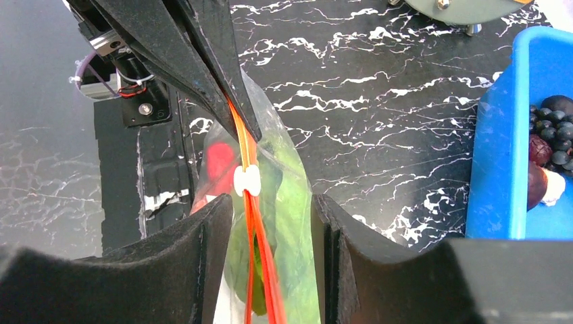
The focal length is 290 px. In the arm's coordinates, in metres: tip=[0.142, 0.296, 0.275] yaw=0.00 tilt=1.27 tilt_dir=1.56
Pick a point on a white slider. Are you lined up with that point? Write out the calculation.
White slider: pixel (245, 179)
Spot straight below the gripper: (270, 203)
Offset right in the picture ≈ -0.013 m
Offset up in the picture ≈ 0.008 m
Picture right, in the arm's axes = (cos(yaw), sin(yaw)) = (cos(0.00), sin(0.00)) = (1.000, 0.000)
Picture up, in the arm's axes = (-sin(yaw), cos(yaw)) = (0.000, 1.000)
Move = offset right * picture right + offset up * picture up = -0.013 * (1.000, 0.000) + 0.008 * (0.000, 1.000) = (-0.013, 0.008) m
Goal = tip + move = (0.142, 0.296) + (-0.013, 0.008) = (0.129, 0.304) m
Length of the move = sqrt((-0.013)^2 + 0.008^2) = 0.015 m
Lined up (within 0.02 m)? 0.015 < 0.02, so yes
